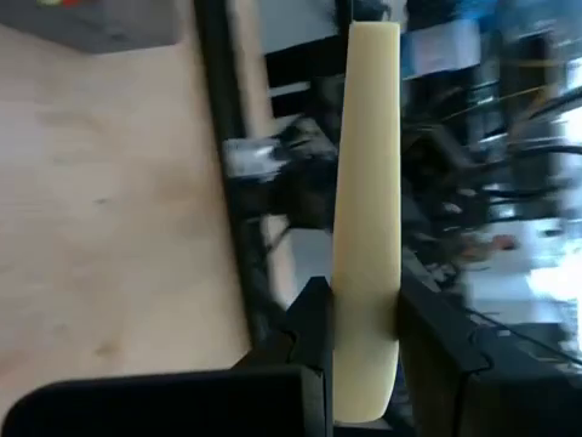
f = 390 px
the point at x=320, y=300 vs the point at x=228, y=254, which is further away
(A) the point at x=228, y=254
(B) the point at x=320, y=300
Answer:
(A) the point at x=228, y=254
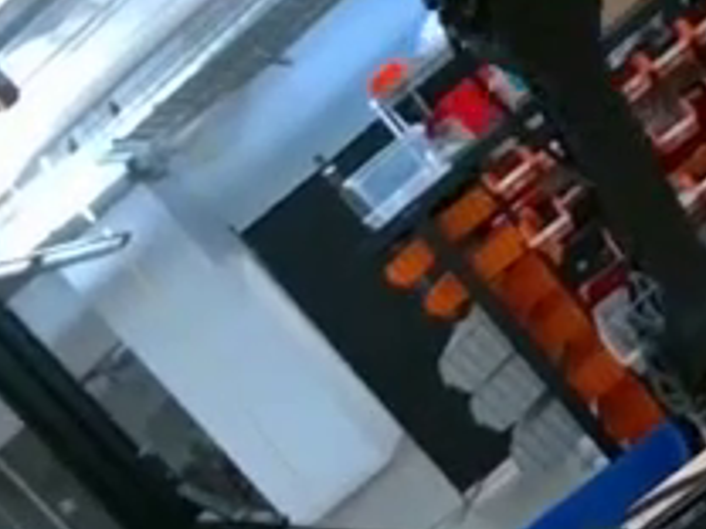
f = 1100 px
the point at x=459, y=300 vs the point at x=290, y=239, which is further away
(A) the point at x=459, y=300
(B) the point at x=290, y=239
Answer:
(B) the point at x=290, y=239
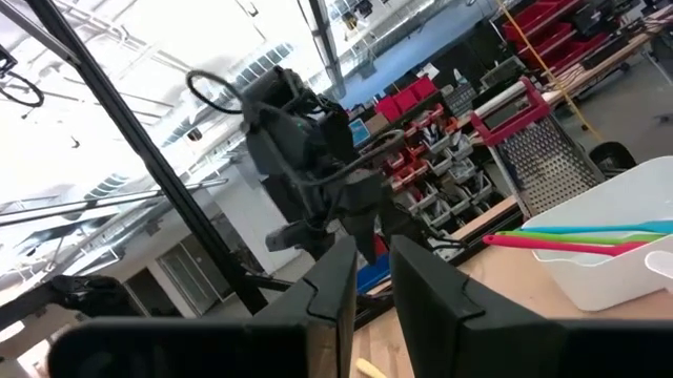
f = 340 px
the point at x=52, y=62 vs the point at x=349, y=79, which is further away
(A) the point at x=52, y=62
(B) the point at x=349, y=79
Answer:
(B) the point at x=349, y=79
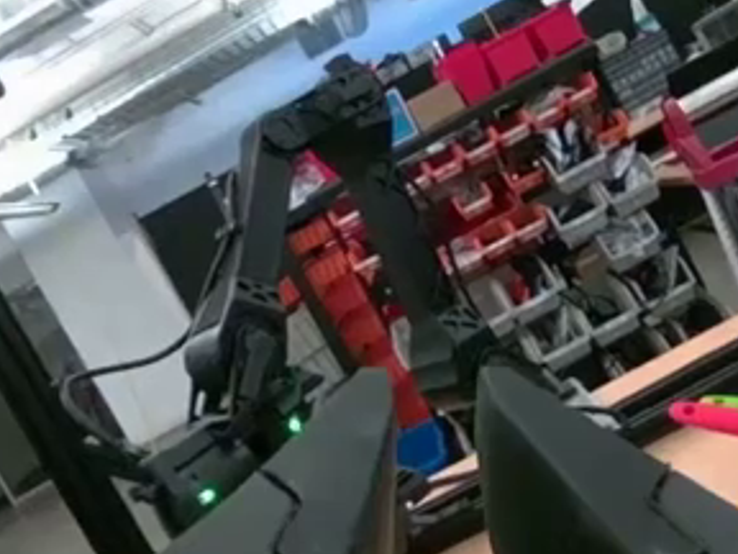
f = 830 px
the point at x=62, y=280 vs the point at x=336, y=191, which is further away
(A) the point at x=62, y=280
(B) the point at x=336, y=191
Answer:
(A) the point at x=62, y=280
